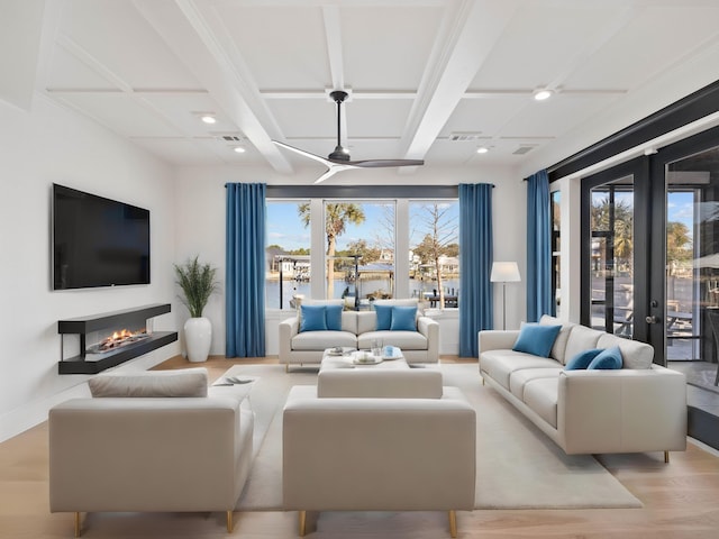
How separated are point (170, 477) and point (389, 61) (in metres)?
3.00

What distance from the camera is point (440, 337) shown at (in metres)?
6.68

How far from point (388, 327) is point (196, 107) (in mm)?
3485

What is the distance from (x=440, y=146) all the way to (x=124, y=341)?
14.2 feet

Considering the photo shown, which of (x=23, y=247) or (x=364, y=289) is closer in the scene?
(x=23, y=247)

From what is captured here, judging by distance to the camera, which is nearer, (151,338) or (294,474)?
(294,474)

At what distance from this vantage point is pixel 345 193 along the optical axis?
6.57 meters

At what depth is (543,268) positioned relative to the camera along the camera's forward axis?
577 centimetres

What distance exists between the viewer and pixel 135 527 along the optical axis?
7.23 feet

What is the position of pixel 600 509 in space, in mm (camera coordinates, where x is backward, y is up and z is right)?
(-2371, -1311, 1317)

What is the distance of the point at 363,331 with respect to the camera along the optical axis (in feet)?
19.5

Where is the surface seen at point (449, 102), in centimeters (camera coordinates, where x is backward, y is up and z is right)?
(-368, 142, 77)

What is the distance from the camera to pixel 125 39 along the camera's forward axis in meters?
2.85

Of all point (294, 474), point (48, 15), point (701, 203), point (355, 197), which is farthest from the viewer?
point (355, 197)

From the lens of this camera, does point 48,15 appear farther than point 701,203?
No

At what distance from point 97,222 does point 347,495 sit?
152 inches

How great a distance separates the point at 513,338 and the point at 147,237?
4623 mm

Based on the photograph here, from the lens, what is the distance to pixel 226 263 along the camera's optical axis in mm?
6414

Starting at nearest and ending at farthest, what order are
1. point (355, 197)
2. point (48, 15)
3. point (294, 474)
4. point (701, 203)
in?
point (294, 474) → point (48, 15) → point (701, 203) → point (355, 197)

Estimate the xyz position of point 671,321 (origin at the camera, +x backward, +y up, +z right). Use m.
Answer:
(-3.64, -0.44, 2.61)

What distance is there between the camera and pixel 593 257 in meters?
4.91

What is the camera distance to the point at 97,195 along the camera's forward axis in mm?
4457

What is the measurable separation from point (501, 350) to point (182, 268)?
460cm
